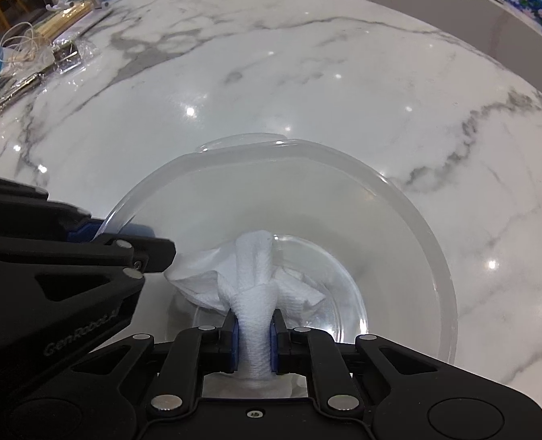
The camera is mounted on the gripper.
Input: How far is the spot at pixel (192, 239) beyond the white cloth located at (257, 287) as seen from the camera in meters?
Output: 0.030
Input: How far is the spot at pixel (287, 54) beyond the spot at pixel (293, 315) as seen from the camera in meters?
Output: 0.149
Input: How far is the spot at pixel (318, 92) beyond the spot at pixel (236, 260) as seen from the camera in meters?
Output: 0.117
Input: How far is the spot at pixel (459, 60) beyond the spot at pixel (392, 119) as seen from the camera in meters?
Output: 0.051
